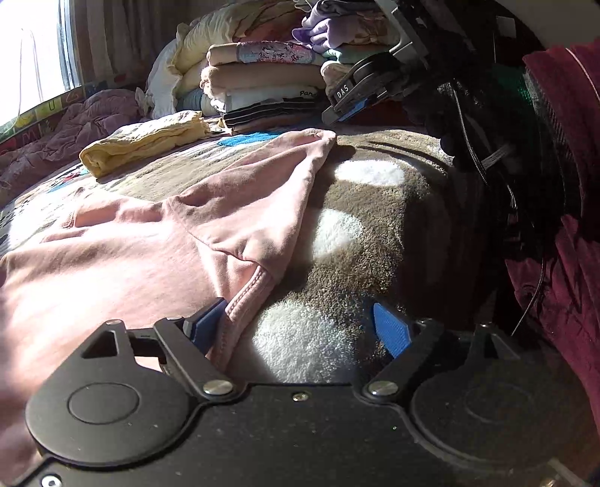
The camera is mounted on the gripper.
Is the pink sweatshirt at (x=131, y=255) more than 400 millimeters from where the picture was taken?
No.
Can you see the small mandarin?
No.
